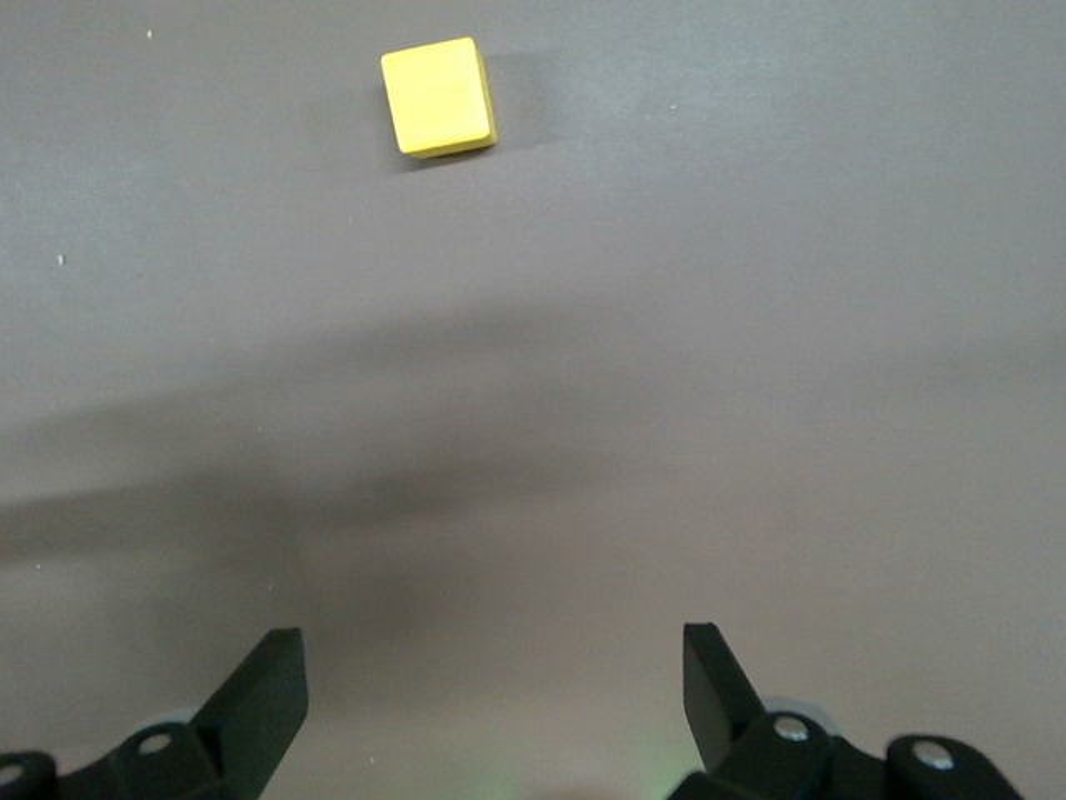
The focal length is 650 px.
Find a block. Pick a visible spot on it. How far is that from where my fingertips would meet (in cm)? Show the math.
Where the fingertips would meet: pixel (494, 637), depth ≈ 16.4 cm
Block: pixel (438, 95), depth ≈ 34.0 cm
Forward = object depth - fingertip depth = 34.0 - 16.4 = 17.6 cm
Right of the fingertips ≈ -4.1 cm
Down from the fingertips ≈ -22.2 cm
Straight-line distance = sqrt(forward^2 + right^2 + down^2) = sqrt(17.6^2 + (-4.1)^2 + (-22.2)^2) = 28.6 cm
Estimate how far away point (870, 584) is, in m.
0.46
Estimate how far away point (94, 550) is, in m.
0.48
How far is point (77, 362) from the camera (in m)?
0.44
